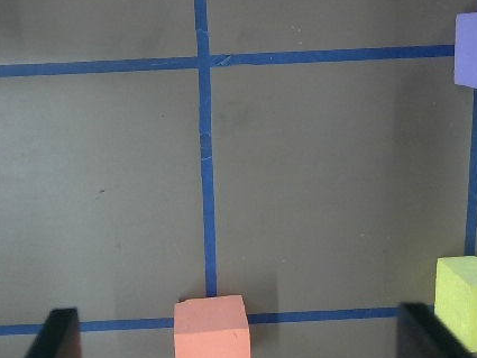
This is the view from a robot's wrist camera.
**Question:** The block seen at x=212, y=347: nearer than 20 centimeters to the end effector's fingertips?
[A] Yes
[B] No
**Answer:** [B] No

